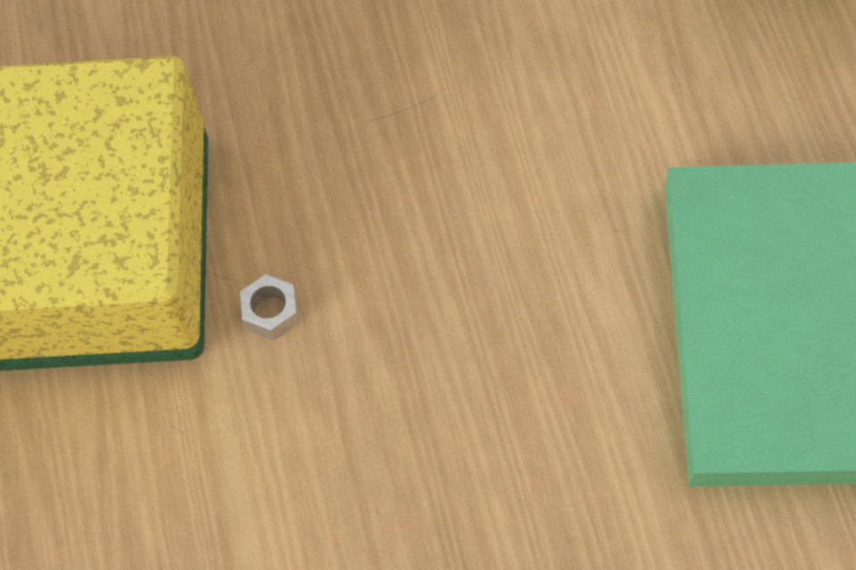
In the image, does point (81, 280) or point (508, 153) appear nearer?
point (81, 280)

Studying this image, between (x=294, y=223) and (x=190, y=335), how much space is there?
0.044 m

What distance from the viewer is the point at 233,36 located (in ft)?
1.311

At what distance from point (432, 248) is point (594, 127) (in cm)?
5.3

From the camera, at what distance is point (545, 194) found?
0.376 metres

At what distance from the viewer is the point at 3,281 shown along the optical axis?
33.0 centimetres

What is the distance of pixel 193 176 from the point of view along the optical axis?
0.360m

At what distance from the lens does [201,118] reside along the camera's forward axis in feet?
1.232

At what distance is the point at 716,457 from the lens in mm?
335

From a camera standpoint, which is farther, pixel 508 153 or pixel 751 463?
pixel 508 153

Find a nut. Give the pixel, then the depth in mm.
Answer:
[264,292], 363 mm

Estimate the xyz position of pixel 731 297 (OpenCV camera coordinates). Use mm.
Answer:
(71, 3, 351)

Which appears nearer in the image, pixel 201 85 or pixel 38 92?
pixel 38 92

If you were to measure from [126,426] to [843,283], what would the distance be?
0.171 m

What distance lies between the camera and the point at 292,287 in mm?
360

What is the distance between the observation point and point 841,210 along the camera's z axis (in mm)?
360

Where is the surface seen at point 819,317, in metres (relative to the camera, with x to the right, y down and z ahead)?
(0.091, 0.008, 0.348)

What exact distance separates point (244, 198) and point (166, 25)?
5.8cm
